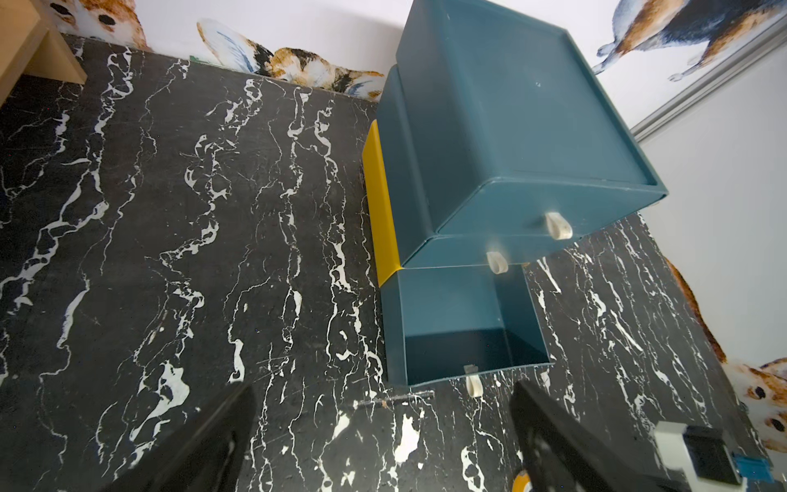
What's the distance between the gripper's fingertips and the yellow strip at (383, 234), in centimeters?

23.8

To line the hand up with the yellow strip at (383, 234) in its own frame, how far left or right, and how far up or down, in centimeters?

left: 0.2 and down: 5.4

